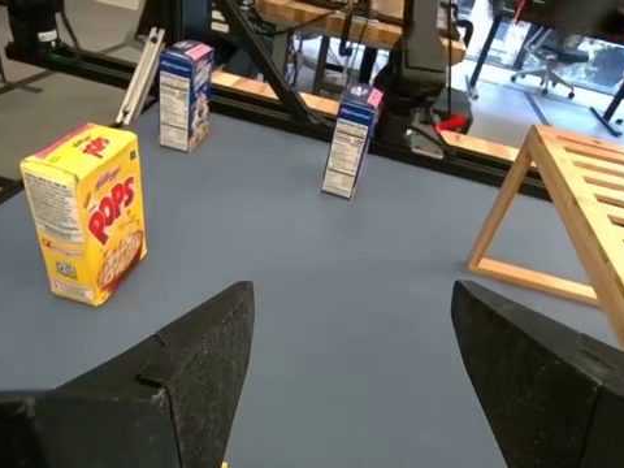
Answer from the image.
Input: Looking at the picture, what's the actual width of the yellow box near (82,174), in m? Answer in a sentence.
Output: The real width of the yellow box near (82,174) is roughly 0.080 metres.
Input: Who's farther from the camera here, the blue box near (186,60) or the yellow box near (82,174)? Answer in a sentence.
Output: When the blue box near (186,60) and the yellow box near (82,174) are compared by camera distance, the farther is the blue box.
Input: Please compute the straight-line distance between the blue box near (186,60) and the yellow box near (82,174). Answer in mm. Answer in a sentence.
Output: A straight line from the blue box near (186,60) to the yellow box near (82,174) would be 255 millimetres long.
